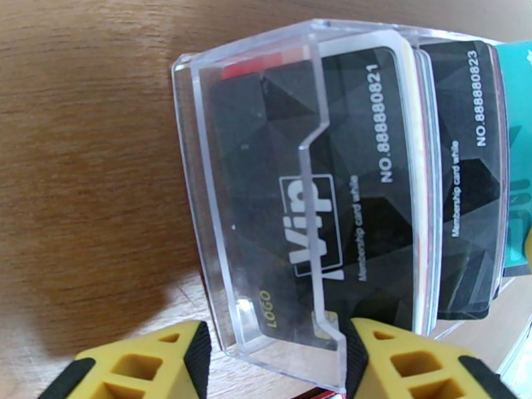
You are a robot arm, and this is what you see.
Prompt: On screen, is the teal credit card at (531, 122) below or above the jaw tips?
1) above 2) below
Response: 1) above

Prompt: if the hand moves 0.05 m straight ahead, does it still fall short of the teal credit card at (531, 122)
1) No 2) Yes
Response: 1) No

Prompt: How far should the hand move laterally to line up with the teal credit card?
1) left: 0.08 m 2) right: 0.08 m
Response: 2) right: 0.08 m

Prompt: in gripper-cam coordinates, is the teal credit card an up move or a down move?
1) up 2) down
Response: 1) up

